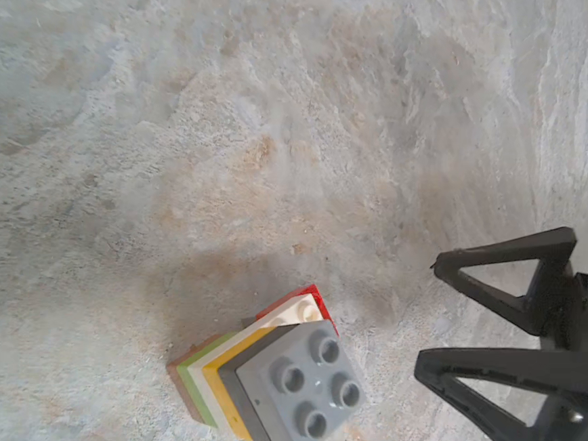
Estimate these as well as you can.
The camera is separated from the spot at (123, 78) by 25.0cm.
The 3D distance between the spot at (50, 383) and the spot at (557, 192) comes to 45.2cm.
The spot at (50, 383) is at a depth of 20.4cm.
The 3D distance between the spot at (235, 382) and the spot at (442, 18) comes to 35.5cm.
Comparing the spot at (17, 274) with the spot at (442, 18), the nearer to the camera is the spot at (17, 274).
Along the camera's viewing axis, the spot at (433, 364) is 21.3cm out.
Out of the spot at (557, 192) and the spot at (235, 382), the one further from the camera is the spot at (557, 192).
